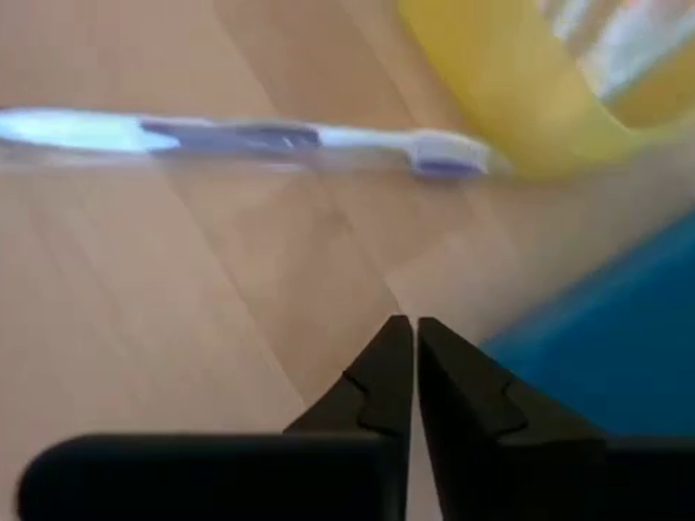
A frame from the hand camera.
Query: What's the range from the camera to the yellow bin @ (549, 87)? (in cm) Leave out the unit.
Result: 13.8
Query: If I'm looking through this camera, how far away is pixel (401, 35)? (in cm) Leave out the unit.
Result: 19.6
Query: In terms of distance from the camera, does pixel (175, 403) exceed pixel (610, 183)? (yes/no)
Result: No
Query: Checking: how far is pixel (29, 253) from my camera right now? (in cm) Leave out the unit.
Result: 16.2
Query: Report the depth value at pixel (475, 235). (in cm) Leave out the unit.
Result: 18.5
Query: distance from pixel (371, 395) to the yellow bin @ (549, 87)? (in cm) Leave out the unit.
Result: 11.6
